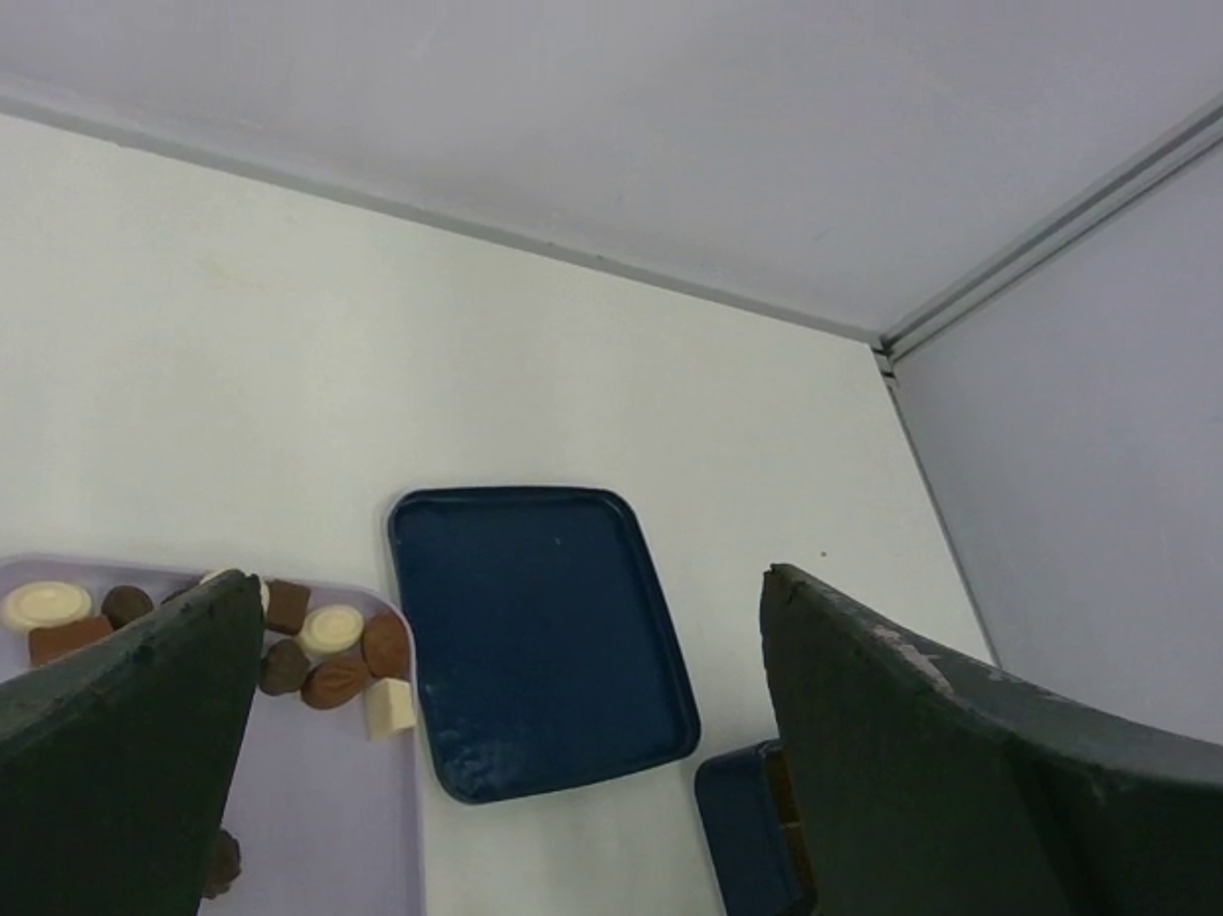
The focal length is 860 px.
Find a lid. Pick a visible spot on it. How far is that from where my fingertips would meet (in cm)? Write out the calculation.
Where the fingertips would meet: at (508, 584), depth ≈ 14.9 cm
Lid: at (541, 632), depth ≈ 52.6 cm
Forward = object depth - fingertip depth = 52.6 - 14.9 = 37.7 cm
Right of the fingertips ≈ 1.5 cm
Down from the fingertips ≈ 7.7 cm
Total distance = √(forward² + right² + down²) = √(37.7² + 1.5² + 7.7²) = 38.5 cm
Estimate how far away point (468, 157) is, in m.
0.635
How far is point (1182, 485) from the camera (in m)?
0.712
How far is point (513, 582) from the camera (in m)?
0.533
